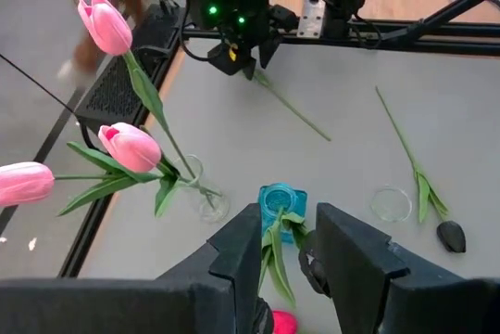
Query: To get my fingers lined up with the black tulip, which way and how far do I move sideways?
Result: right: 10.4 in
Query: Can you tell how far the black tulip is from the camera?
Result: 17.1 in
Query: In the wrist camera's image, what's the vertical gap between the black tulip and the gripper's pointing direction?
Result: down: 7.0 in
